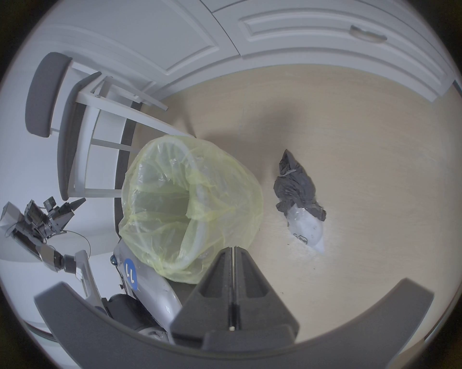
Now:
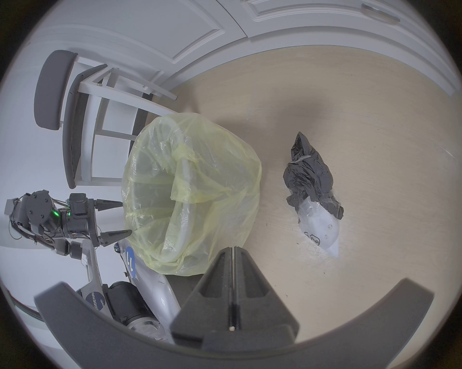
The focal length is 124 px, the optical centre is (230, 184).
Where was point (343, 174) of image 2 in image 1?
[324, 182]
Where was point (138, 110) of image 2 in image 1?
[129, 120]
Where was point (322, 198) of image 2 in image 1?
[307, 204]
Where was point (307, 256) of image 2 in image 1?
[297, 255]
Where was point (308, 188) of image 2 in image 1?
[295, 197]
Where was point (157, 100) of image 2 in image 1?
[147, 110]
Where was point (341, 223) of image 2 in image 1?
[324, 224]
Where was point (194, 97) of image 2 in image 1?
[185, 109]
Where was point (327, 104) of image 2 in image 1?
[310, 121]
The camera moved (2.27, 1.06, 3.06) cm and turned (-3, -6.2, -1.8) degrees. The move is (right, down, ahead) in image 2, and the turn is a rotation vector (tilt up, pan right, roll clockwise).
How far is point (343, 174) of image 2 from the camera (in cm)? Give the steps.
In image 1: (324, 182)
Lens distortion: too large to triangulate
Estimated depth ≈ 21.2 cm
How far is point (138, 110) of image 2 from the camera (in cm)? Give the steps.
In image 1: (129, 120)
Lens distortion: too large to triangulate
Estimated depth ≈ 79.5 cm
